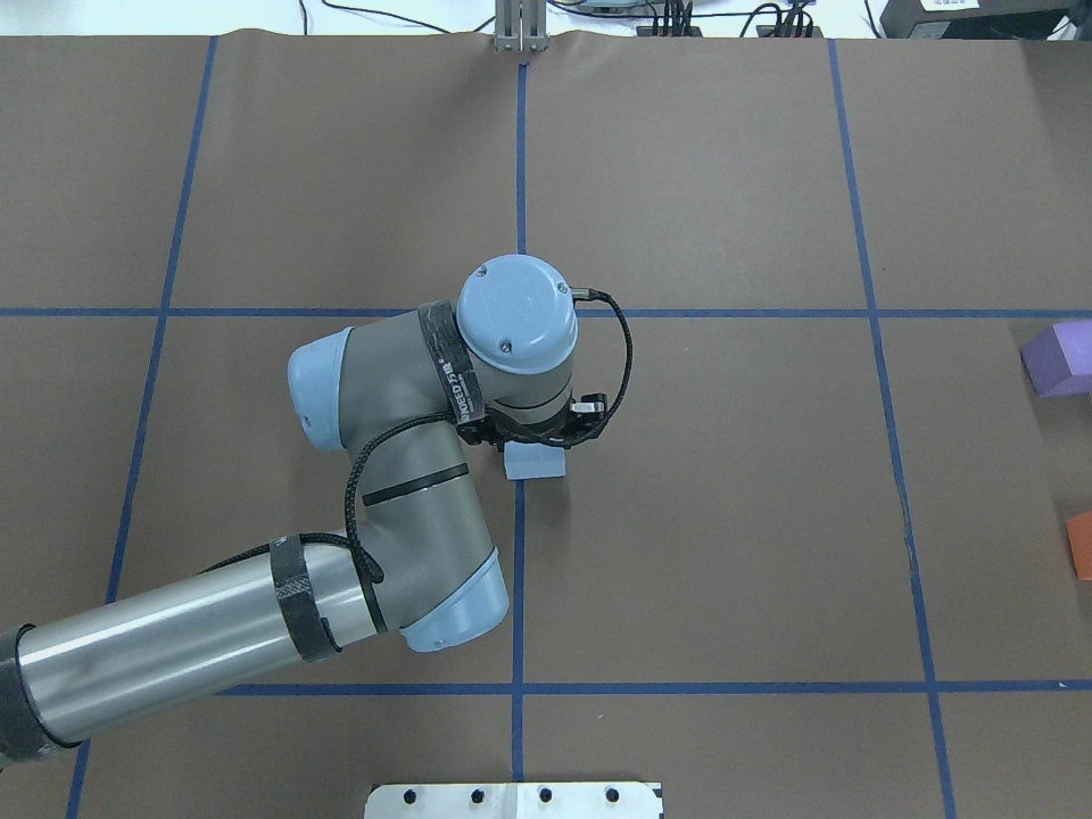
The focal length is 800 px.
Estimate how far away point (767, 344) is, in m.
0.891
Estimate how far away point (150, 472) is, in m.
0.826
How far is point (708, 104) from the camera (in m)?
1.011
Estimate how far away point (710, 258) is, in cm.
93.0
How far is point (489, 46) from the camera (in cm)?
102.8
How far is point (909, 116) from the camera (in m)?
0.999
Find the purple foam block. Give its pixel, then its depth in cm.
(1068, 356), 82.3 cm
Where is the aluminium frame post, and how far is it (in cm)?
(520, 25), 99.1 cm
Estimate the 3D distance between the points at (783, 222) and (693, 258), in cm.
11.9
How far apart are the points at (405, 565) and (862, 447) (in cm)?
55.6
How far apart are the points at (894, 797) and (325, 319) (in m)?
0.748
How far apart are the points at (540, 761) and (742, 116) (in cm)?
78.3
